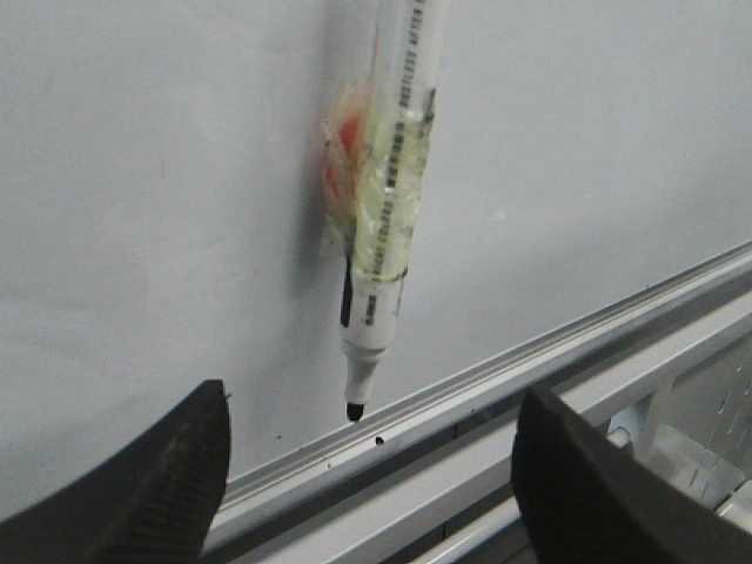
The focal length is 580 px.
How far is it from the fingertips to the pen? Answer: 1.9 inches
